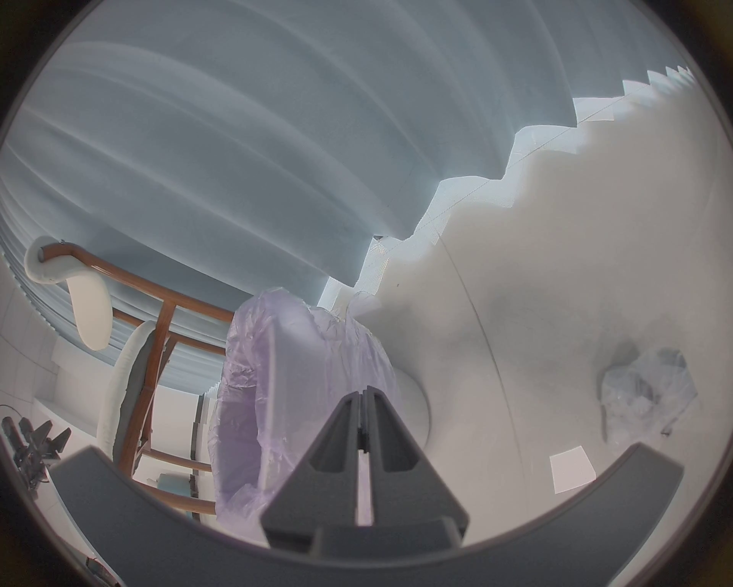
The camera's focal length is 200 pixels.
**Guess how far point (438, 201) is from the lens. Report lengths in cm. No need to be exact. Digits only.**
38

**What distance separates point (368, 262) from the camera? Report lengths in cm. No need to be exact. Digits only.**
48

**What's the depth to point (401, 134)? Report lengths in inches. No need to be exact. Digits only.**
11

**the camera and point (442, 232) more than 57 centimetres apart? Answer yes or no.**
No.

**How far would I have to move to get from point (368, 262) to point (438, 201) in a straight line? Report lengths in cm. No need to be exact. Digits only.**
21

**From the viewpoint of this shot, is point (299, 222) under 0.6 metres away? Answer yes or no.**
Yes.

